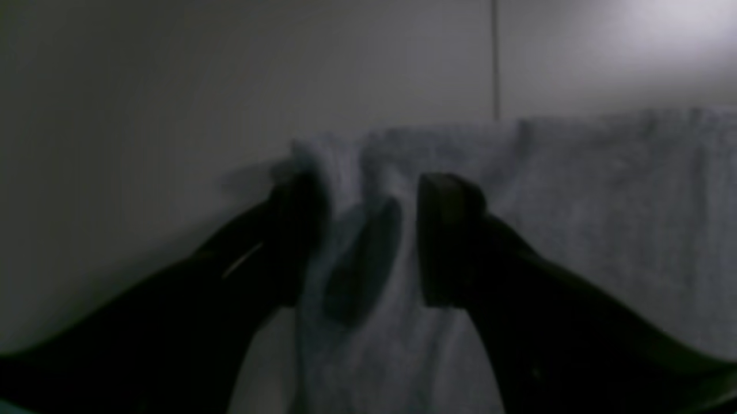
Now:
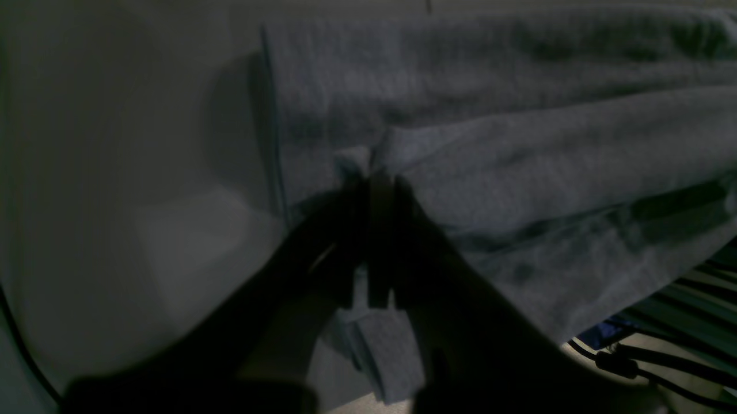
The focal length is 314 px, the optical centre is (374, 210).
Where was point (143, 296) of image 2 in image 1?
out of view
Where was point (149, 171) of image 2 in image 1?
out of view
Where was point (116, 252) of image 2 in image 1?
out of view
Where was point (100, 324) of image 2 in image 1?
out of view
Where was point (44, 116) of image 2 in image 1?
out of view
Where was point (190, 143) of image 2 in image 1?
out of view
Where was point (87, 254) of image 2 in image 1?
out of view
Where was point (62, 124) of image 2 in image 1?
out of view
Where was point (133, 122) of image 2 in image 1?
out of view
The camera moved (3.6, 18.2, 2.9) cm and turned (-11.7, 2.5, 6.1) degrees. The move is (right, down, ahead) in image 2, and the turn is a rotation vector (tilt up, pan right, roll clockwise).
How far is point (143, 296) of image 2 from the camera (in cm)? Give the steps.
In image 1: out of view, so can't triangulate
Depth by eye ~ 14.2 cm
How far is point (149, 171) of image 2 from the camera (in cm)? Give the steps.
In image 1: out of view, so can't triangulate
Depth by eye ~ 13.4 cm
